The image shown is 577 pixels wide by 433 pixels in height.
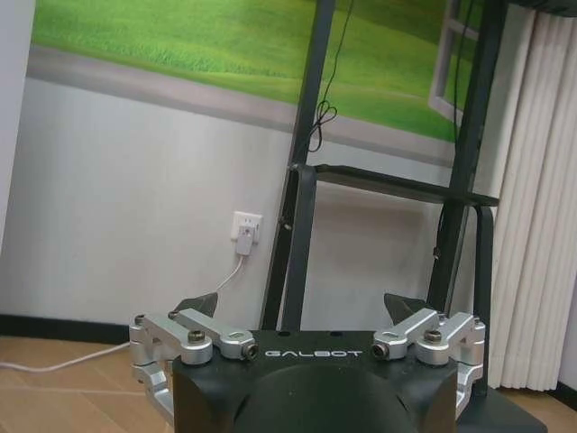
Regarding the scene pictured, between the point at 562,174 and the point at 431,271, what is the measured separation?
501mm

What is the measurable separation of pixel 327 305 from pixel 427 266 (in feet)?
1.224

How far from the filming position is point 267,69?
3.365 ft

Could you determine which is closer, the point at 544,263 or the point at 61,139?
the point at 61,139

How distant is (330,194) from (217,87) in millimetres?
456

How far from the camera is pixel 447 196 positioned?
2.852 ft

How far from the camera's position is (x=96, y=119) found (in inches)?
37.27

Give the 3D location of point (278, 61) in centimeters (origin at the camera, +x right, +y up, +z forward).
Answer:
(-1.5, 46.2, 103.0)

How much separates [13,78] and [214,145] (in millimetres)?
476

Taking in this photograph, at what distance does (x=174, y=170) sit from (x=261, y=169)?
250 millimetres

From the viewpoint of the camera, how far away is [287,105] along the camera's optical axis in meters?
1.047

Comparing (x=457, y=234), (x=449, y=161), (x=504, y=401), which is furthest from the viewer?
(x=449, y=161)

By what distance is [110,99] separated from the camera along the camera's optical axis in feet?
3.114

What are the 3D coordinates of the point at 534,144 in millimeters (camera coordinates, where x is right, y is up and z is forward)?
(766, 228, 1065)

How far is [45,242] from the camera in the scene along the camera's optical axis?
951 millimetres

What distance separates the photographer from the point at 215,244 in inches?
41.03

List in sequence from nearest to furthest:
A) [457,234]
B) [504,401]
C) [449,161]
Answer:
[504,401] → [457,234] → [449,161]

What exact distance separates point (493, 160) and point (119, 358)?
48.28 inches

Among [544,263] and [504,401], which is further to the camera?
[544,263]

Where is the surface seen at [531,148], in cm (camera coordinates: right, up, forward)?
(75.7, 21.7, 106.4)

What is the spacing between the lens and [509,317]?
1095 mm

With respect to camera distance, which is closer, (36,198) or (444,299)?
(36,198)

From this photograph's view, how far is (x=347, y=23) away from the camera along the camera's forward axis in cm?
106.3
